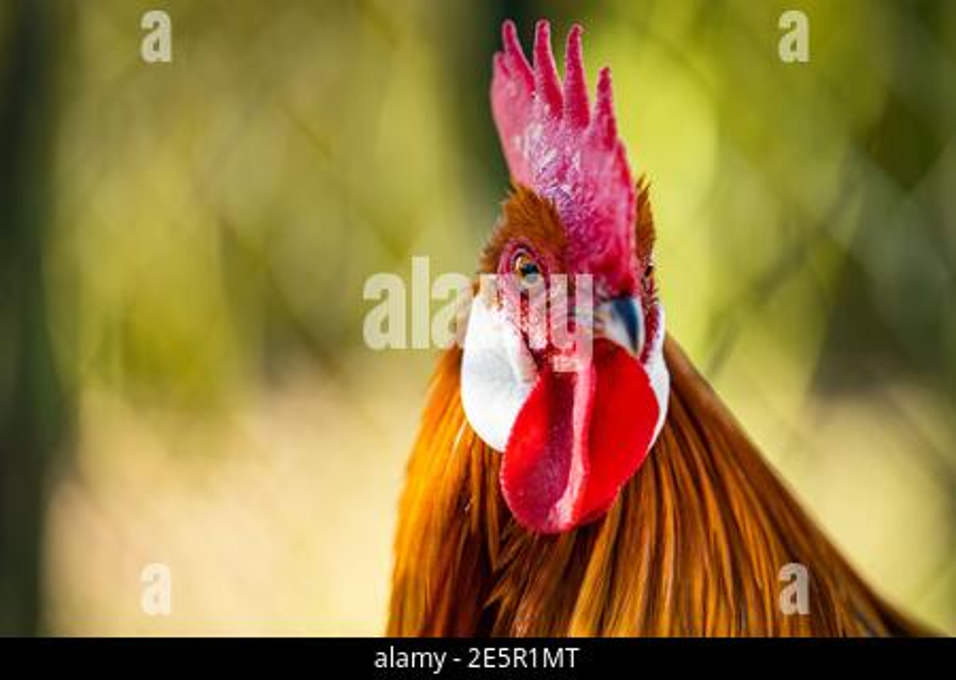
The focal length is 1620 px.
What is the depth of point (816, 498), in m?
0.485
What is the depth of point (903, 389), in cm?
49.0
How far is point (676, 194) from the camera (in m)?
0.484
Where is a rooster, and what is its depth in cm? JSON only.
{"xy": [595, 426], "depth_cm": 42.4}
